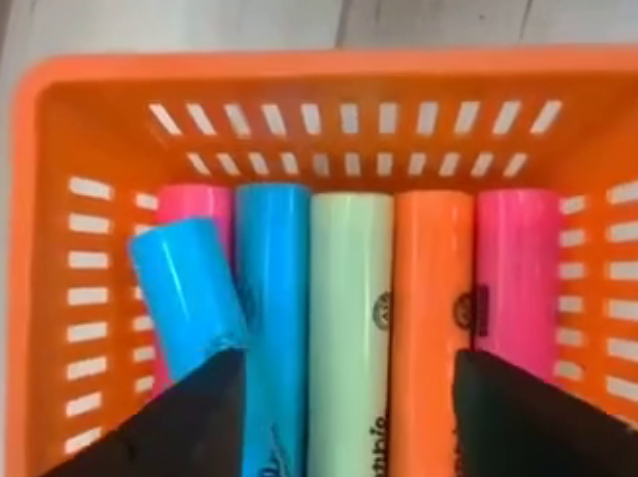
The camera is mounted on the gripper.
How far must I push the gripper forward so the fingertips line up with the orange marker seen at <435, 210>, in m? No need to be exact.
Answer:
0.03 m
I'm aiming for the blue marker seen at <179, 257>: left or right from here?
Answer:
left
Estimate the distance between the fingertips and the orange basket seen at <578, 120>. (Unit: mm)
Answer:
60 mm
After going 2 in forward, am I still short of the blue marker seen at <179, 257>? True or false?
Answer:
false
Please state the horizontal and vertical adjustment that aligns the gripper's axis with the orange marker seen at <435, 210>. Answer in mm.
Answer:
right by 19 mm and up by 22 mm
